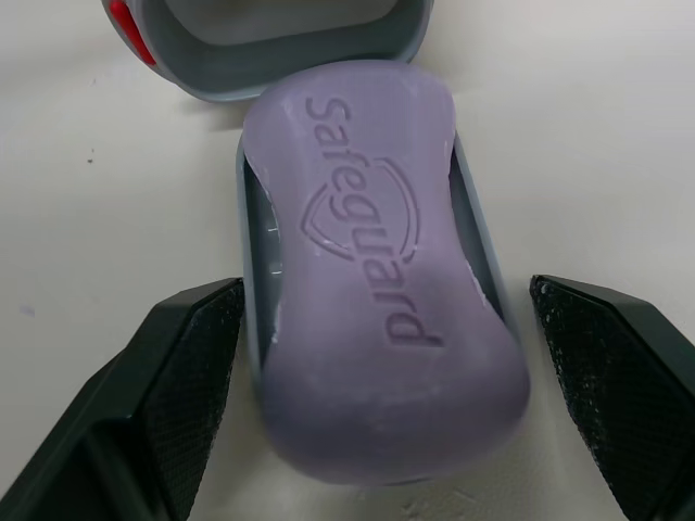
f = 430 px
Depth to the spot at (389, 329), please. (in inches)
2.8 in.
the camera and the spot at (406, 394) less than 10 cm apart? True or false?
True.
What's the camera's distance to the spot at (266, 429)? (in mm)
74 mm.
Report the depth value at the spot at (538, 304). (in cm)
9.8 cm.
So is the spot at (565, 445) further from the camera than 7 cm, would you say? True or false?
True.
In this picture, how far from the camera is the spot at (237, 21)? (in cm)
10.9 cm.
